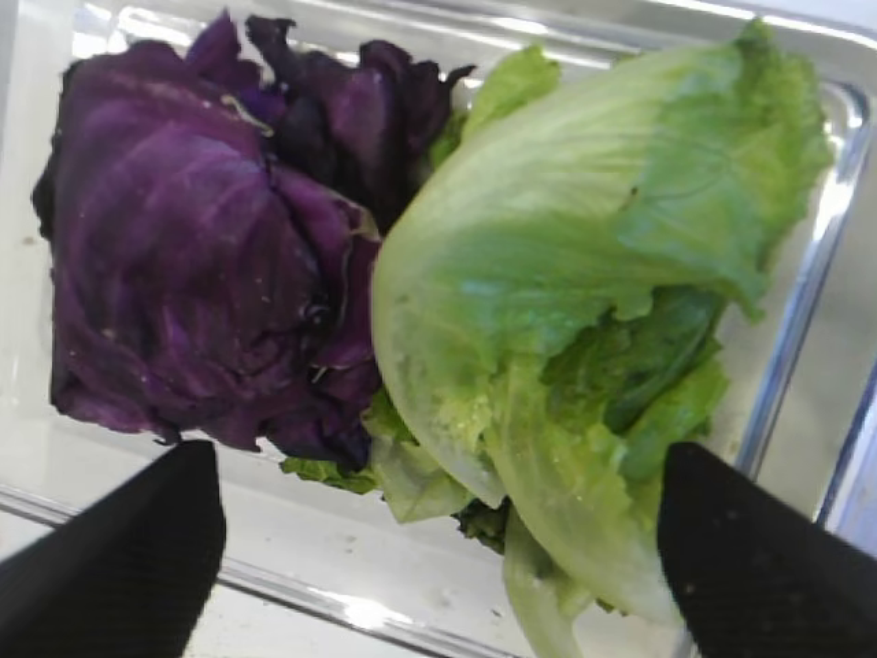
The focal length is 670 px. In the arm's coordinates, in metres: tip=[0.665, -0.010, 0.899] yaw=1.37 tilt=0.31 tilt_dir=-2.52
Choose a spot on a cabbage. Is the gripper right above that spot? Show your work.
Cabbage: at (562, 270)
Where the gripper would land: (474, 428)
Error right in the image ≈ 0.018 m
Error up in the image ≈ 0.039 m
Image right, in the arm's axes = (cos(yaw), sin(yaw)) = (cos(1.37), sin(1.37)) = (0.199, 0.980)
Image up, in the arm's axes = (-sin(yaw), cos(yaw)) = (-0.980, 0.199)
Move = error right × image right + error up × image up = 0.018 × (0.199, 0.980) + 0.039 × (-0.980, 0.199) = (-0.035, 0.025) m
New position = tip + move = (0.665, -0.010) + (-0.035, 0.025) = (0.630, 0.015) m
Length of the move = √((-0.035)² + 0.025²) = 0.043 m
Lined up (within 0.02 m)? 0.043 ≥ 0.02, so no
